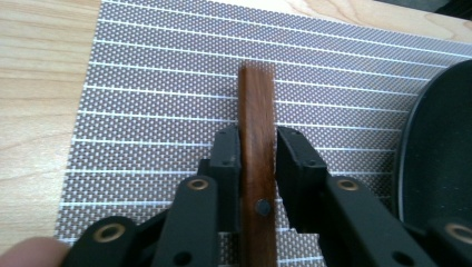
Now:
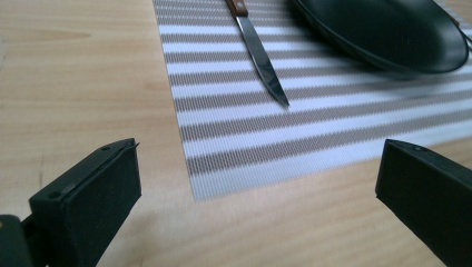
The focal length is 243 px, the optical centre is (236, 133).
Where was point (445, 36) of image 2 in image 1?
out of view
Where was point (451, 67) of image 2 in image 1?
out of view
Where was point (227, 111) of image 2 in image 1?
out of view
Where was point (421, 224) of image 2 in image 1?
on the gripper
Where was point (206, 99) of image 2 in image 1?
out of view
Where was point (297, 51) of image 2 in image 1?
out of view
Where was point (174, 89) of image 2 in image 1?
out of view
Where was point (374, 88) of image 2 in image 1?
out of view
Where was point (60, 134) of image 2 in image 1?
out of view
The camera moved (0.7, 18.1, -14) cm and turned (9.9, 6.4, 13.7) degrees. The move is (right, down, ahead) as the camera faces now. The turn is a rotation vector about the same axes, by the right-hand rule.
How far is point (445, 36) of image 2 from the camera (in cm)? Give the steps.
Match in image 1: out of view, so can't triangulate
Estimated depth ≈ 27.4 cm
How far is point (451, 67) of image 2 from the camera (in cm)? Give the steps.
Match in image 1: out of view, so can't triangulate
Estimated depth ≈ 23.6 cm
